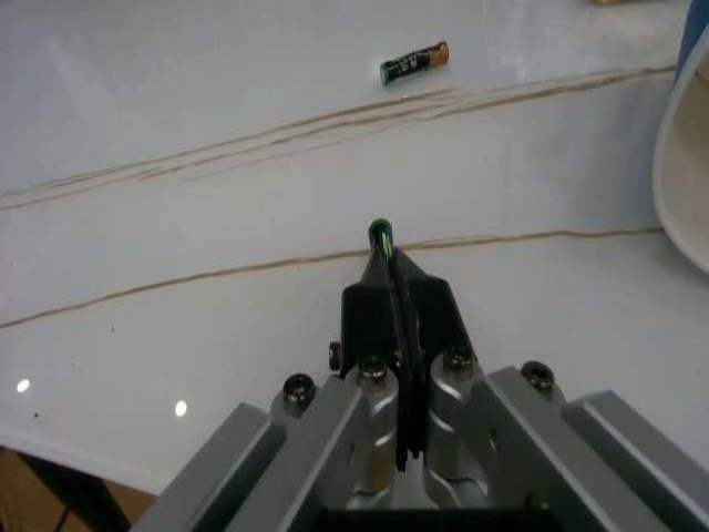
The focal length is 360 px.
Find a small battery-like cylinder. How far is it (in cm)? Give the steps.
Position in the image: (413, 62)
Edges: (380, 74), (449, 51)
Size in pixels = sqrt((449 - 380)**2 + (74 - 51)**2) = 73 px
True size ~ 4.5 cm
Depth = focal length * true size / size in pixels = 360 * 4.5 / 73 = 22.2 cm
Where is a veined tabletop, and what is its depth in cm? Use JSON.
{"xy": [166, 288], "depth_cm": 15.9}
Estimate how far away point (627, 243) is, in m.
0.14
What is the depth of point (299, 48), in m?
0.27
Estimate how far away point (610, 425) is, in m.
0.07
